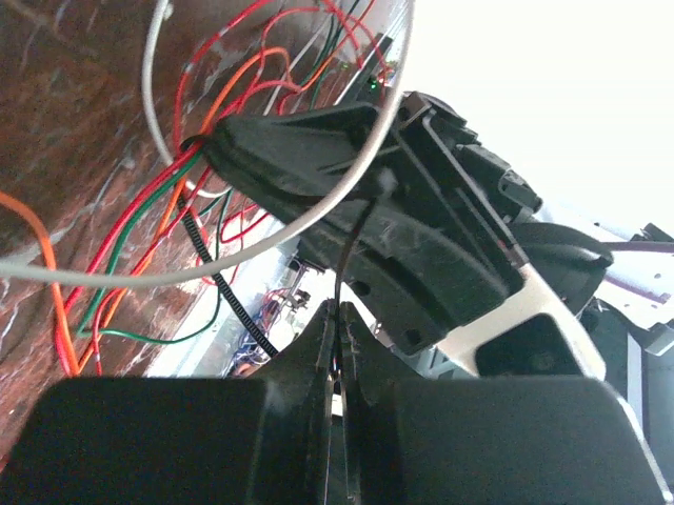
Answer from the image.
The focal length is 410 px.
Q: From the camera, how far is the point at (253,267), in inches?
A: Approximately 16.2 inches.
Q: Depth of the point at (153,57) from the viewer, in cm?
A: 10.0 centimeters.
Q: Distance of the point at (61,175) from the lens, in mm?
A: 91 millimeters.
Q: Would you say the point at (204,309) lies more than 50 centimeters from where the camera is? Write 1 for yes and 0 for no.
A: 0
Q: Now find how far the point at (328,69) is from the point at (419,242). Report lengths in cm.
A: It's about 19.0 centimeters.
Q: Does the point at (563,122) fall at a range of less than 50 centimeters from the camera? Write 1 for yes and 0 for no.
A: 0
